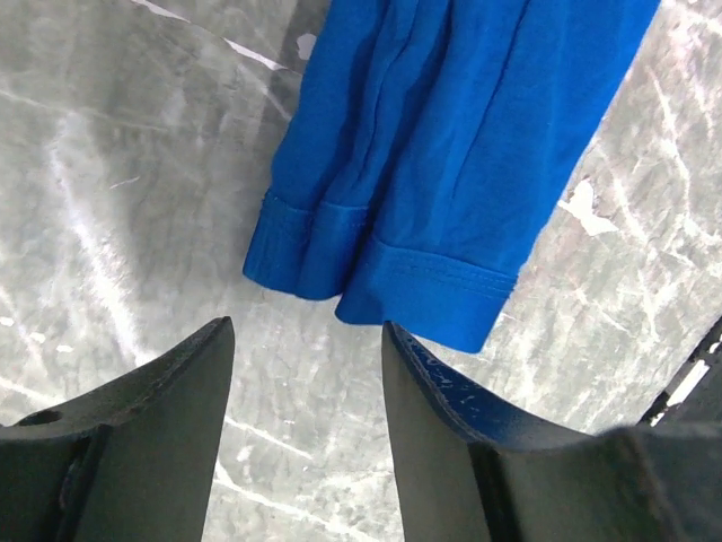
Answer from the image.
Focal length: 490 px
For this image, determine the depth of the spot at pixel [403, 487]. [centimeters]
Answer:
The spot at pixel [403, 487] sits about 11.0 centimeters away.
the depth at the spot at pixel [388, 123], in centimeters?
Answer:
Estimated at 13.6 centimeters.
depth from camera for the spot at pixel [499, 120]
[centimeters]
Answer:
Roughly 14.0 centimeters from the viewpoint.
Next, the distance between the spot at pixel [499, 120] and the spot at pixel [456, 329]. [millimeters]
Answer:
That's roughly 66 millimeters.
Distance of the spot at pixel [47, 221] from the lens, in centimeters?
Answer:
13.9 centimeters from the camera.
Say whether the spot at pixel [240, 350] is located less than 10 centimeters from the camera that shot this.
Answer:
No.
